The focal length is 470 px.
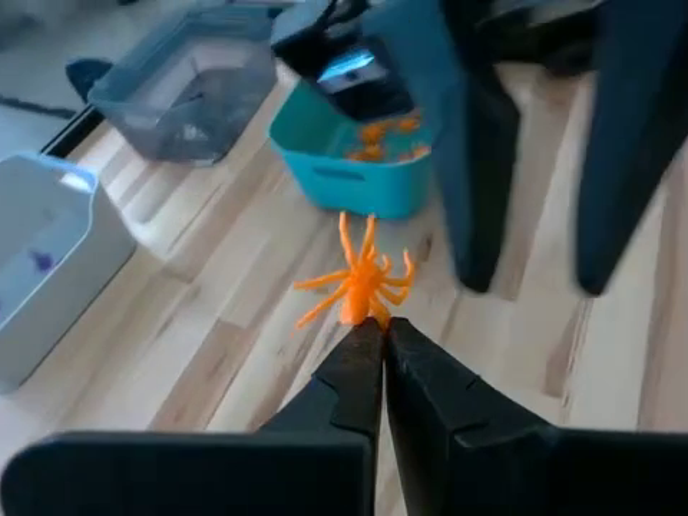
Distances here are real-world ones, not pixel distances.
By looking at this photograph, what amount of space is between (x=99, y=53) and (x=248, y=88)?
2.683 m

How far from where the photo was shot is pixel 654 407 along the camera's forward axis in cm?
29.0

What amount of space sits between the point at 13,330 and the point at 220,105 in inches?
11.16

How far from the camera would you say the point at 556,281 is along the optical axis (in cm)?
35.5

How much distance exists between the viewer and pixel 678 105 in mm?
96

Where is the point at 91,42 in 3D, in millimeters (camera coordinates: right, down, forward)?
(-1517, -1294, 2767)

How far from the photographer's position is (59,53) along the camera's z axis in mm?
2747

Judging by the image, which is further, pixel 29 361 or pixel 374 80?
pixel 29 361

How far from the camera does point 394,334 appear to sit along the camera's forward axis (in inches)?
3.68

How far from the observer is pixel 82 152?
56.7cm

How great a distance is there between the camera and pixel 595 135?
0.095 m

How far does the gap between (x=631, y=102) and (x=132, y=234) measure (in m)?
0.448

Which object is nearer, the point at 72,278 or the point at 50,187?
the point at 72,278

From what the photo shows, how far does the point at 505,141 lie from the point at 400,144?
34.6 centimetres

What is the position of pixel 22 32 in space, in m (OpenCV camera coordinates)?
(-2.103, -1.476, 3.010)

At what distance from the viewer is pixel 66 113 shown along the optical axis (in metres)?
2.335

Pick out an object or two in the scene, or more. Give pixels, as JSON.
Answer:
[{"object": "orange spider trinket", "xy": [359, 287]}]

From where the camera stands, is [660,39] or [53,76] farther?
[53,76]
